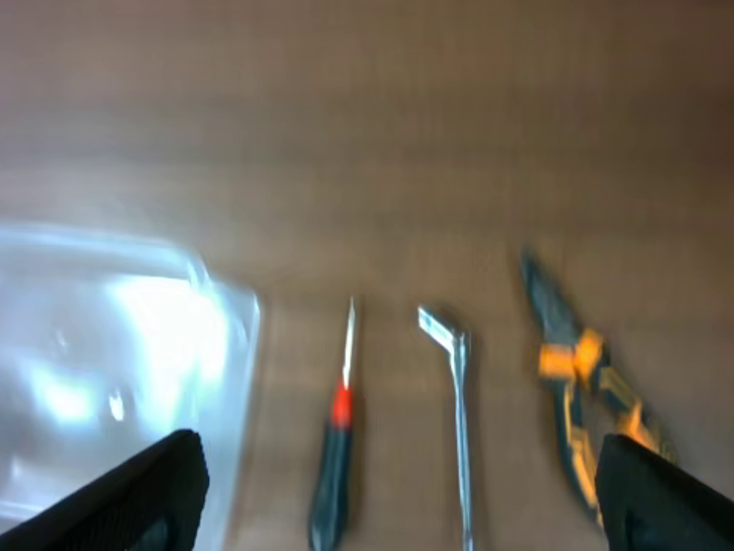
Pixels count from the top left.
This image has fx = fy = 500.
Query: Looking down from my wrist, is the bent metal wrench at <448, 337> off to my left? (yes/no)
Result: No
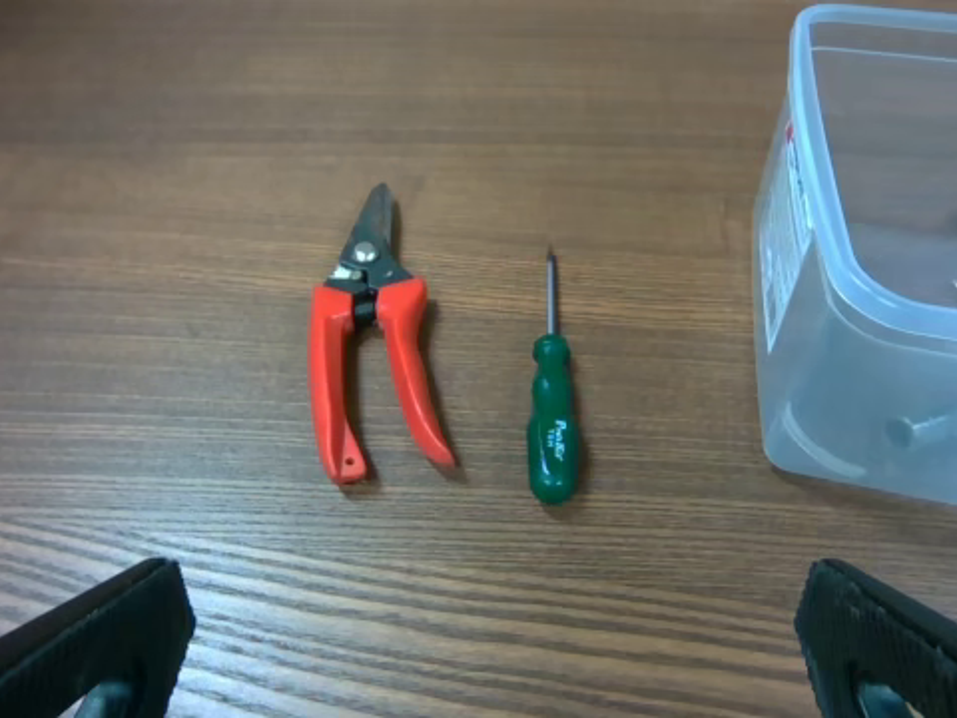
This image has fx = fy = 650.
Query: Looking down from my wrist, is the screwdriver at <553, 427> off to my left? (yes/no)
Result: No
